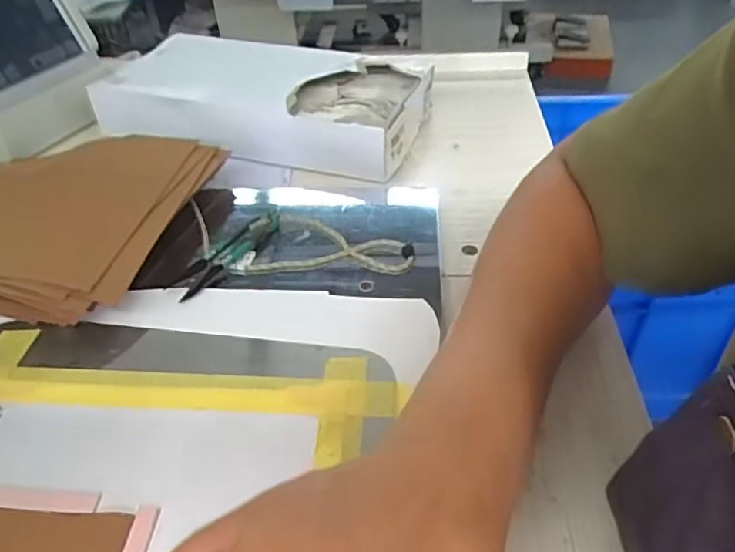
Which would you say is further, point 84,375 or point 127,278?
point 127,278

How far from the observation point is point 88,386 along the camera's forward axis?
1.136 ft

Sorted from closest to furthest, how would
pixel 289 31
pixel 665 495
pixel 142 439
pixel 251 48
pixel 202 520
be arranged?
pixel 665 495 → pixel 202 520 → pixel 142 439 → pixel 251 48 → pixel 289 31

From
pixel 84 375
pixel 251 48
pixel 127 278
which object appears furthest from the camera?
pixel 251 48

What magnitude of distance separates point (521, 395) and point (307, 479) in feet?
0.317

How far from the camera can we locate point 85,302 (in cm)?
37.3

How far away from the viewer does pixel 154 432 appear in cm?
32.0

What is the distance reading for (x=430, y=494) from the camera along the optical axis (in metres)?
0.214

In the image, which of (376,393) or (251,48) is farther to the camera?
(251,48)

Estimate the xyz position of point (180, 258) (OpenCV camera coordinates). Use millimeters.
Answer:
(-141, -13, 450)

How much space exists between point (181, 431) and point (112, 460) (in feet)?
0.119

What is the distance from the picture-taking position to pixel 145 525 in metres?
0.282

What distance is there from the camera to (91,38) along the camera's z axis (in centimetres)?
64.1

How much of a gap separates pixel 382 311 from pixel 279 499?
181mm

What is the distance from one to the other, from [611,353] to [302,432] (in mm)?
192

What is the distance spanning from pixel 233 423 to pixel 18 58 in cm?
48.8

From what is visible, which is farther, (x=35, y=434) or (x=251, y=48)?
(x=251, y=48)

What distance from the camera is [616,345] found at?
360mm

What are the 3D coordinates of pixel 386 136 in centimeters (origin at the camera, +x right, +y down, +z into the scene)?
(1.6, -11.8, 50.7)

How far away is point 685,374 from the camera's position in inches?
22.38

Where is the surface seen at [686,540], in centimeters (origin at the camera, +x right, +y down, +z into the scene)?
(10.3, 8.6, 19.4)

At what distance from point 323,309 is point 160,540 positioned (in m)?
0.165

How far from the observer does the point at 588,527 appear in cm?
29.2
